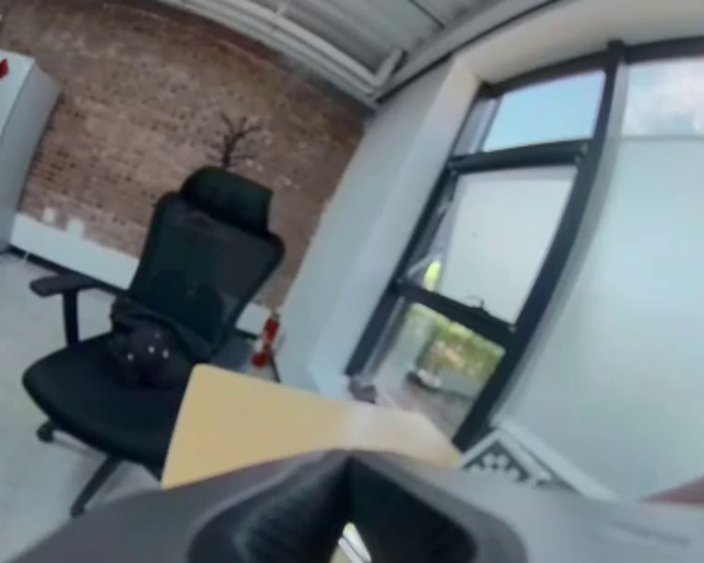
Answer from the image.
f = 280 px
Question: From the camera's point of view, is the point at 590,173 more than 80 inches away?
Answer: nope

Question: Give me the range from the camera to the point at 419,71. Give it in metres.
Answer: about 2.062 metres

